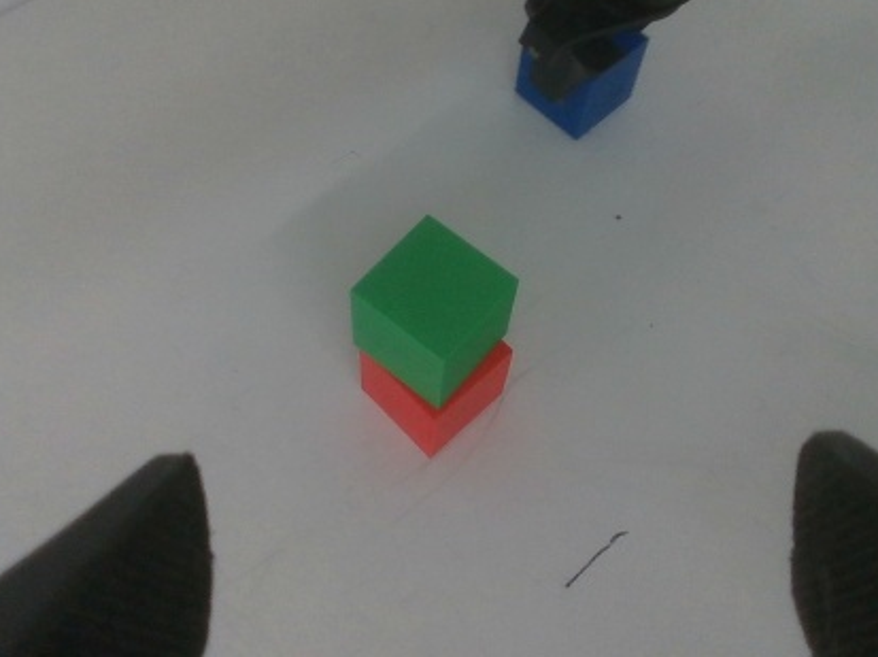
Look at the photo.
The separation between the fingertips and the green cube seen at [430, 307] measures 26cm.
